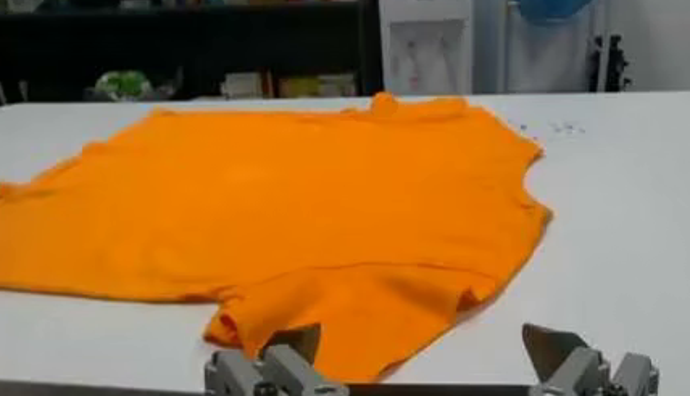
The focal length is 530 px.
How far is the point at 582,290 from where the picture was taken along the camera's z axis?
336mm

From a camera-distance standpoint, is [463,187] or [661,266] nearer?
[661,266]

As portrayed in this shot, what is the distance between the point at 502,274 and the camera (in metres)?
0.356

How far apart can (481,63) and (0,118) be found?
1612mm

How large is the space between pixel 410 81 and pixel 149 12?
984mm

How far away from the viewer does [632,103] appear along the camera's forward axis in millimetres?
679

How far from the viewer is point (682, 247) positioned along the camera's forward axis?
36.9 centimetres

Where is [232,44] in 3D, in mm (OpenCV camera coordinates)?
(-448, -624, 2210)

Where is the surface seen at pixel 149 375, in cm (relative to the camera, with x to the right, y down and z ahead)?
(-11.1, 10.2, 31.1)

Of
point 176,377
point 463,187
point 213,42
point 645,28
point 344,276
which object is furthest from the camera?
point 213,42

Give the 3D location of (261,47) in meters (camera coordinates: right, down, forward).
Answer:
(-0.328, -0.608, 2.188)

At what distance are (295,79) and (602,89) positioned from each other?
114.6 centimetres

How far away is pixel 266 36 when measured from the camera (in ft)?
7.107

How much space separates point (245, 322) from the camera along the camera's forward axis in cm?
32.8

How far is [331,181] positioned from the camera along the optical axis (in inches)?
20.99

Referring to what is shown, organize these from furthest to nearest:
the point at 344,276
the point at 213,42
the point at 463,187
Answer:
the point at 213,42 → the point at 463,187 → the point at 344,276

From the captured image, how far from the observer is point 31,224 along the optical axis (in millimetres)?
511

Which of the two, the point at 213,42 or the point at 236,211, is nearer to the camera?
the point at 236,211

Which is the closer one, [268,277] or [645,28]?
[268,277]

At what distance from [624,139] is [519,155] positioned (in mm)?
138

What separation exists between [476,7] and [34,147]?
1.650 metres

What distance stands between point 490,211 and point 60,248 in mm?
363

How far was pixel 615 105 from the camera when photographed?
2.251ft
